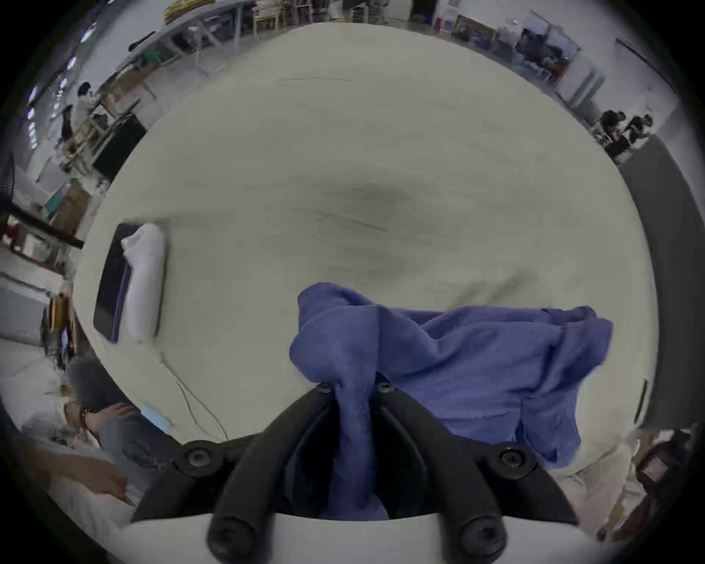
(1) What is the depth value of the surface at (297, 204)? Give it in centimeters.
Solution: Looks like 19.9 cm.
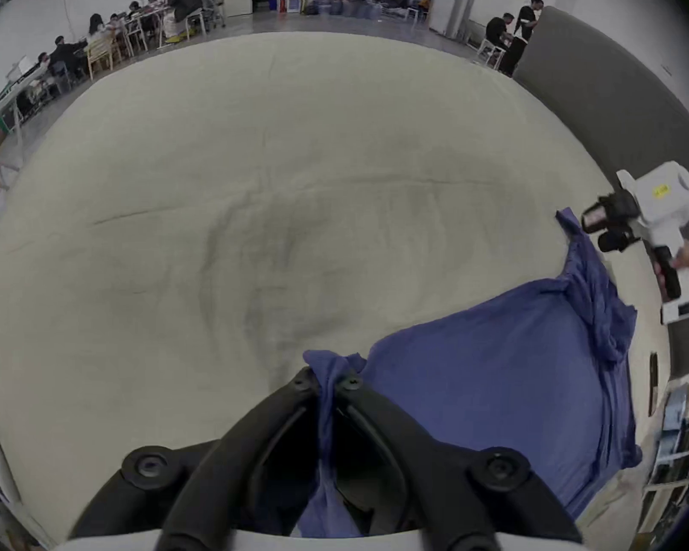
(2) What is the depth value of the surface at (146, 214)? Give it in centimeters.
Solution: Looks like 21.1 cm.
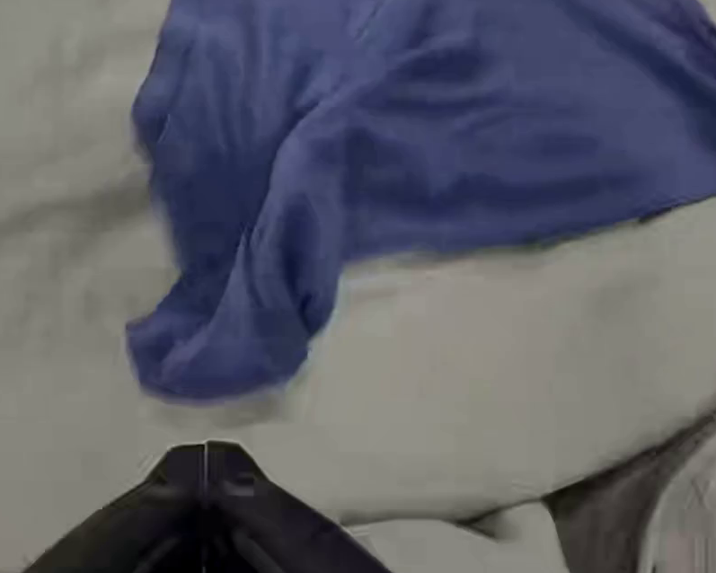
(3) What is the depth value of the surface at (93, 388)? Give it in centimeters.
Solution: Looks like 17.8 cm.
